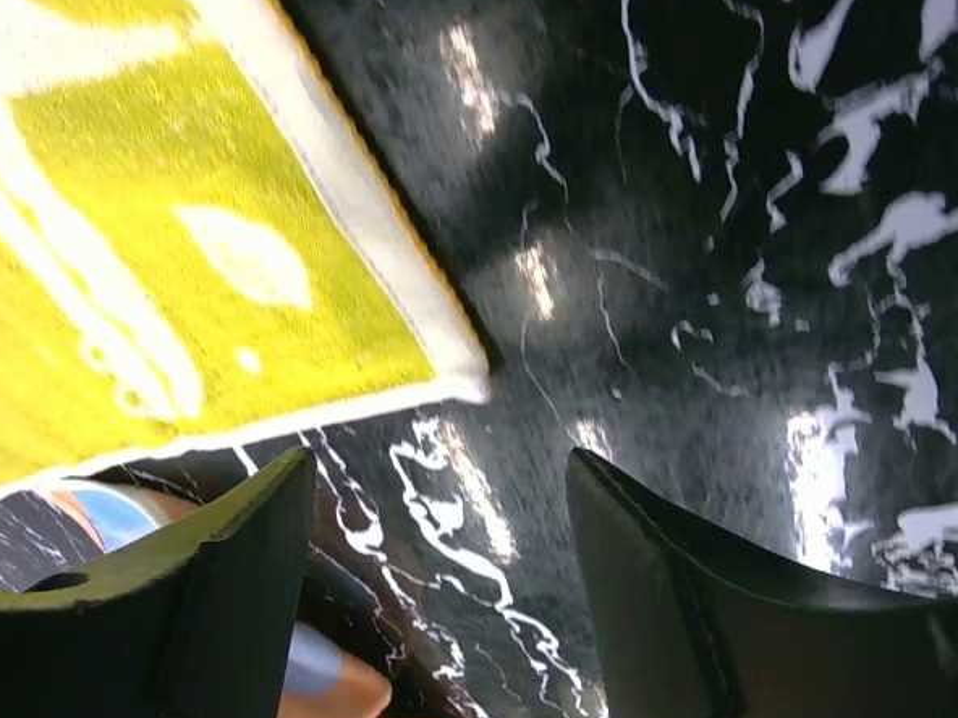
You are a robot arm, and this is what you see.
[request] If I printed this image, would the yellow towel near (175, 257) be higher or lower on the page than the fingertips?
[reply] higher
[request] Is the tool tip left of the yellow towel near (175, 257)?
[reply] no
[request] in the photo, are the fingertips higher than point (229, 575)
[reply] yes
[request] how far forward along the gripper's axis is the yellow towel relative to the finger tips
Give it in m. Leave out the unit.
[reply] 0.057
